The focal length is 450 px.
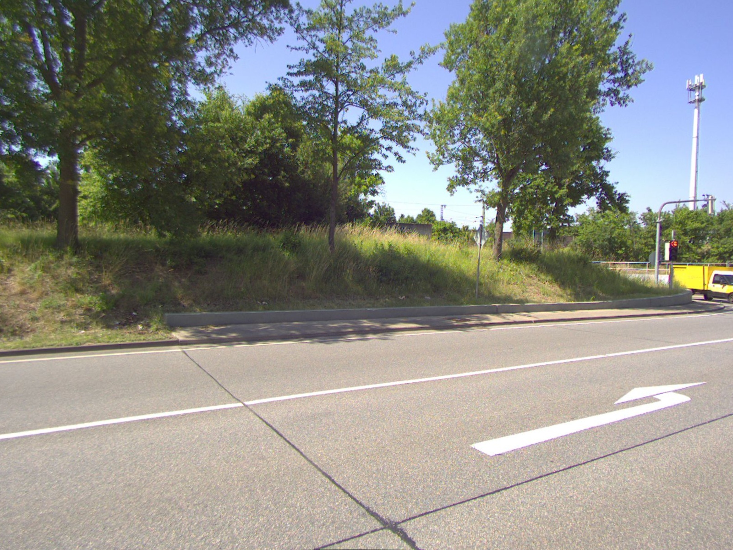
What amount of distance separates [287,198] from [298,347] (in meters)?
17.3

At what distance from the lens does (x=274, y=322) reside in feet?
35.6

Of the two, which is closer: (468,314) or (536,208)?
(468,314)

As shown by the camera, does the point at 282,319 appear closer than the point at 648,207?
Yes

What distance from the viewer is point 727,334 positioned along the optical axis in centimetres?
1201

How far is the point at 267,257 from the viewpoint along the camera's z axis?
1514 centimetres

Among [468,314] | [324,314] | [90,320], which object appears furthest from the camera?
[468,314]

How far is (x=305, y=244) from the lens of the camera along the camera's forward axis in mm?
16763

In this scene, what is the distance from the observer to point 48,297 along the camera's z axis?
10.7m

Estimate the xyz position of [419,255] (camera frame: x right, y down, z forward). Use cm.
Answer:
(221, -76, 1891)

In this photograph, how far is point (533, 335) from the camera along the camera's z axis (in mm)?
10973

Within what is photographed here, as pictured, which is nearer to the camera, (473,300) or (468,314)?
(468,314)

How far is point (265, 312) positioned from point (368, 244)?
8.75 meters

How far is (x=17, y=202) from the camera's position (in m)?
43.2

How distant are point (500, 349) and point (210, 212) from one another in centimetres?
2025

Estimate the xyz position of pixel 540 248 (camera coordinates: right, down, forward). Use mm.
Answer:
(9850, -1434, 25791)

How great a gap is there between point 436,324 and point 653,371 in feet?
18.7

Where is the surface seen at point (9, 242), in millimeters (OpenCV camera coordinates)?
(-9887, -865, 12304)

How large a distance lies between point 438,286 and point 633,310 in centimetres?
765

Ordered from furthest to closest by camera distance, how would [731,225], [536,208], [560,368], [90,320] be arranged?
[731,225] → [536,208] → [90,320] → [560,368]

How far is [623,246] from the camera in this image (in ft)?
182

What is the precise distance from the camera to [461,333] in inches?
431

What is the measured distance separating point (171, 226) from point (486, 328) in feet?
29.5
